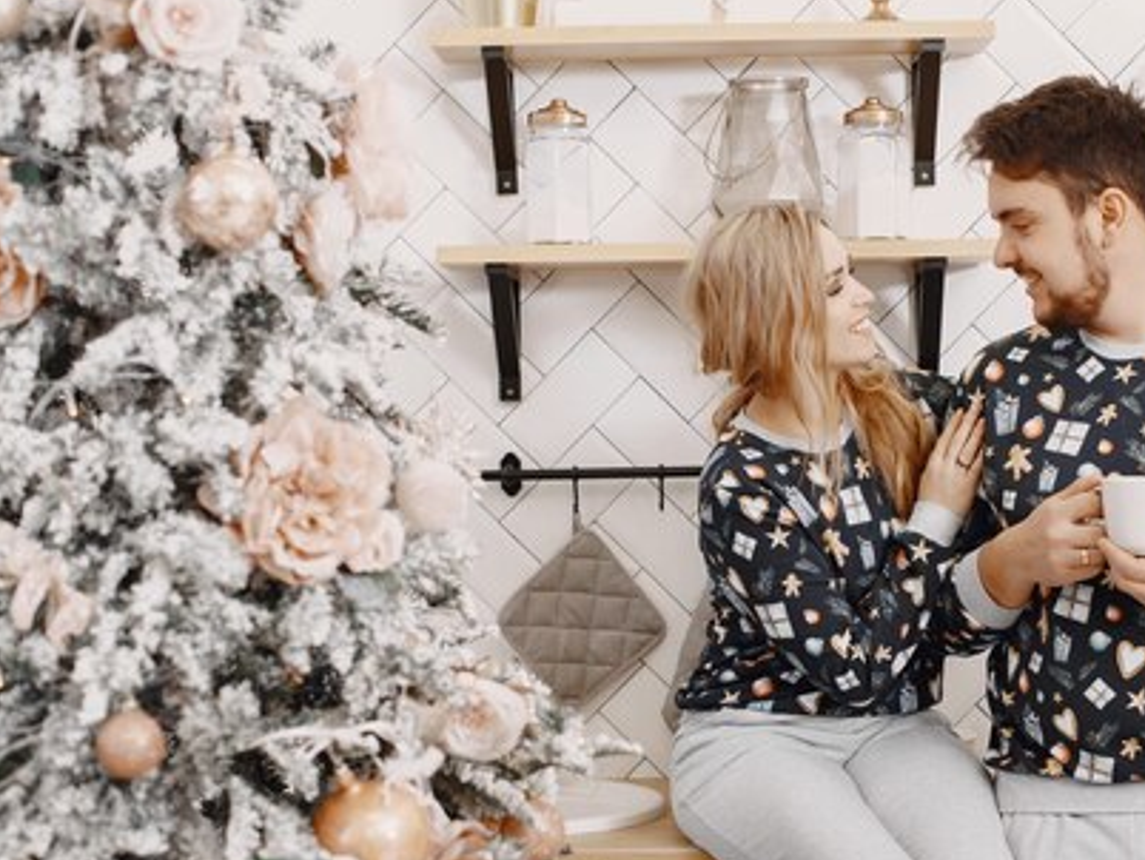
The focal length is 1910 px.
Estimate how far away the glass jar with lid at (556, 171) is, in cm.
258.0
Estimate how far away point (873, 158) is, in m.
2.557
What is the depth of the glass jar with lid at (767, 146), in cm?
255.3
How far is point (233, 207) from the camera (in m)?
1.395
